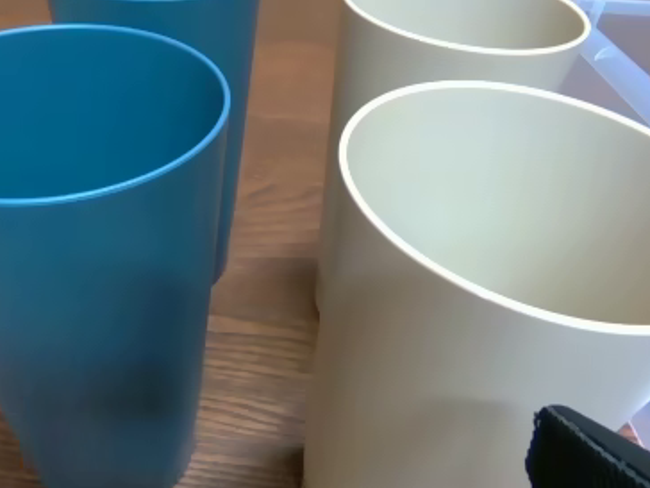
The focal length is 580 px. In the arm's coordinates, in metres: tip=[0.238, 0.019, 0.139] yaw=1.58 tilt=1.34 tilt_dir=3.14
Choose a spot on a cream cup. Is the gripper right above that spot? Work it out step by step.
Cream cup: at (516, 308)
Spot straight below the gripper: below the image
Error right in the image ≈ 0.045 m
Error up in the image ≈ 0.015 m
Image right, in the arm's axes = (cos(yaw), sin(yaw)) = (cos(1.58), sin(1.58)) = (-0.009, 1.000)
Image up, in the arm's axes = (-sin(yaw), cos(yaw)) = (-1.000, -0.009)
Move = error right × image right + error up × image up = 0.045 × (-0.009, 1.000) + 0.015 × (-1.000, -0.009) = (-0.015, 0.045) m
New position = tip + move = (0.238, 0.019) + (-0.015, 0.045) = (0.223, 0.064) m
Distance to move = √((-0.015)² + 0.045²) = 0.047 m
Lined up (within 0.02 m)? 0.047 ≥ 0.02, so no
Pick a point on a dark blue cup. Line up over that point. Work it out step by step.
Dark blue cup: at (61, 236)
Spot straight below the gripper: below the image
Error right in the image ≈ -0.039 m
Error up in the image ≈ 0.037 m
Image right, in the arm's axes = (cos(yaw), sin(yaw)) = (cos(1.58), sin(1.58)) = (-0.009, 1.000)
Image up, in the arm's axes = (-sin(yaw), cos(yaw)) = (-1.000, -0.009)
Move = error right × image right + error up × image up = -0.039 × (-0.009, 1.000) + 0.037 × (-1.000, -0.009) = (-0.037, -0.039) m
New position = tip + move = (0.238, 0.019) + (-0.037, -0.039) = (0.201, -0.020) m
Distance to move = √((-0.037)² + (-0.039)²) = 0.054 m
Lined up before moving (within 0.02 m)? 0.054 ≥ 0.02, so no
